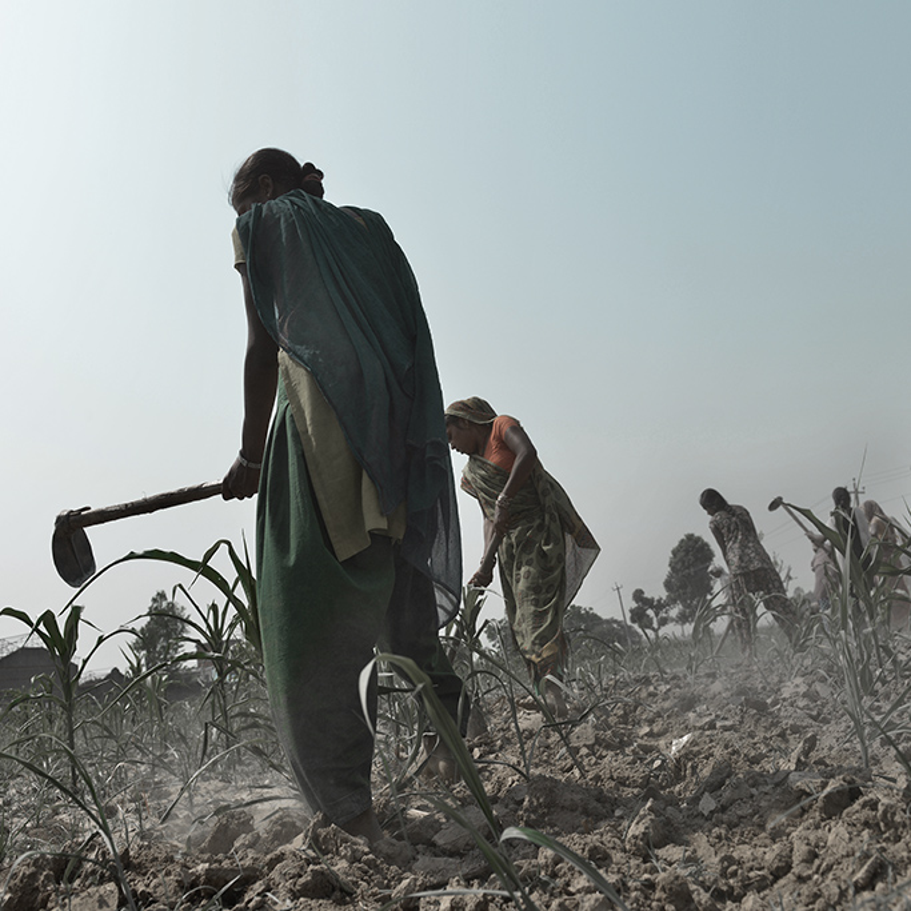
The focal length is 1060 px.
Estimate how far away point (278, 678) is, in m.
2.189
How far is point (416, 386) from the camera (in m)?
2.497
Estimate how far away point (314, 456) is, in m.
2.294
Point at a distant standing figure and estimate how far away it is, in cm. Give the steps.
Location: (523, 534)
Edge pixels: (483, 400), (563, 710)
Size in the image = sqrt((563 - 483)^2 + (710 - 400)^2) = 320 px
Physical size ≈ 122.8 cm
Depth = focal length * physical size / size in the image = 1060 * 122.8 / 320 = 406.8 cm
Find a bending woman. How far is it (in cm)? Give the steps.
Location: (340, 470)
Edge pixels: (308, 166), (372, 838)
Size in the image = sqrt((372 - 308)^2 + (838 - 166)^2) = 675 px
Physical size ≈ 150.8 cm
Depth = focal length * physical size / size in the image = 1060 * 150.8 / 675 = 236.8 cm
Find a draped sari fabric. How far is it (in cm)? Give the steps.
Location: (362, 359)
Edge pixels: (290, 195), (458, 603)
Size in the image = sqrt((458 - 290)^2 + (603 - 195)^2) = 441 px
Physical size ≈ 102.2 cm
Depth = focal length * physical size / size in the image = 1060 * 102.2 / 441 = 245.7 cm
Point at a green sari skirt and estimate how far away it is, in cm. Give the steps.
Location: (332, 631)
Edge pixels: (280, 383), (364, 807)
Size in the image = sqrt((364 - 280)^2 + (807 - 383)^2) = 432 px
Physical size ≈ 90.3 cm
Depth = focal length * physical size / size in the image = 1060 * 90.3 / 432 = 221.6 cm
